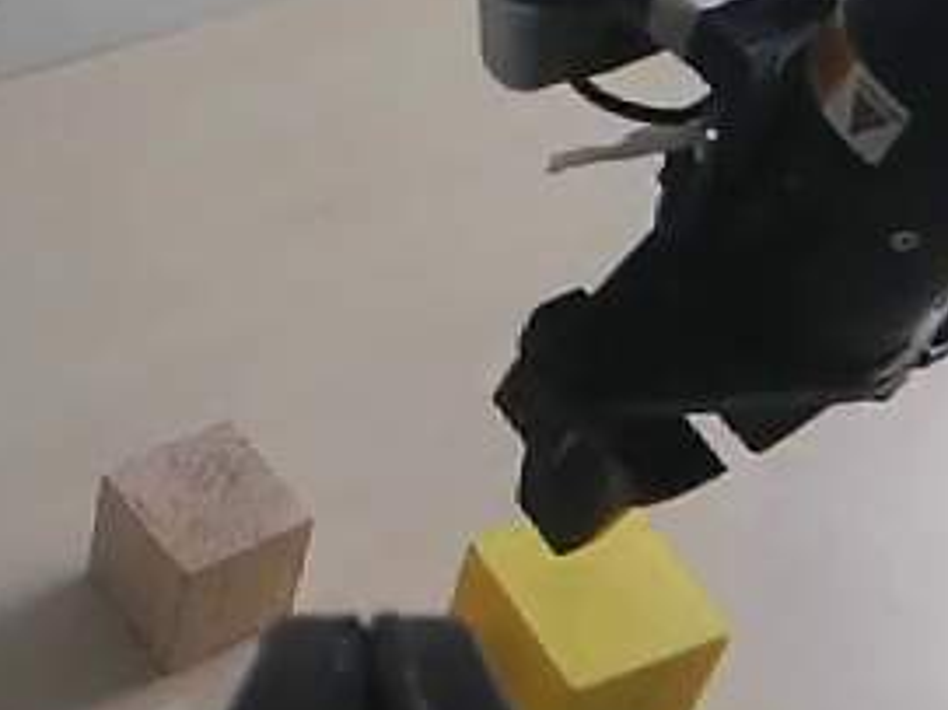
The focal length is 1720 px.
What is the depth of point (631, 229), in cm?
77.5
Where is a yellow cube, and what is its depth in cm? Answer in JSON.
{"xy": [599, 641], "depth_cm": 51.5}
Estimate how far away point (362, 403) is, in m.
0.661
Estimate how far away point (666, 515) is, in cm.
64.2
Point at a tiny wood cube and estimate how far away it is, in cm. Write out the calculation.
Location: (197, 536)
Opposite edges: (113, 604), (284, 482)
Span in pixels = sqrt((284 - 113)^2 + (604 - 482)^2) = 210 px
True span ≈ 6.9 cm
Depth = focal length * true span / span in pixels = 1720 * 6.9 / 210 = 56.5 cm
